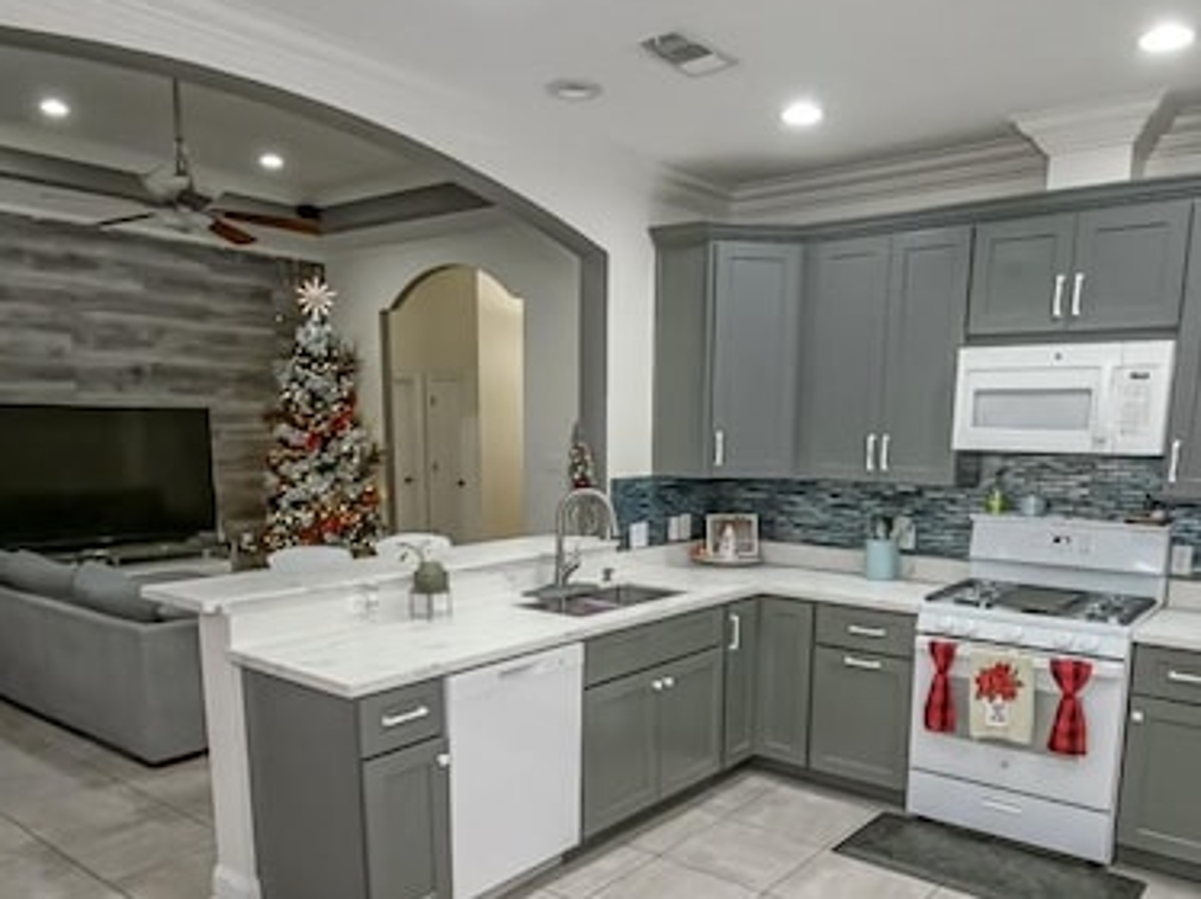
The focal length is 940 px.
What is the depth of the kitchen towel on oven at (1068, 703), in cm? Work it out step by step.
Endpoints: (1071, 657), (1068, 758)
Actual size ≈ 36.2 cm
Apparent size = √((1071 - 1068)² + (758 - 657)²) = 101 px
Depth = focal length × actual size / apparent size = 940 × 36.2 / 101 = 336.9 cm
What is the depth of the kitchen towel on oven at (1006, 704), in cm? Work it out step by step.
Endpoints: (1002, 652), (1002, 742)
Actual size ≈ 34.0 cm
Apparent size = 742 - 652 = 90 px
Depth = focal length × actual size / apparent size = 940 × 34.0 / 90 = 355.1 cm
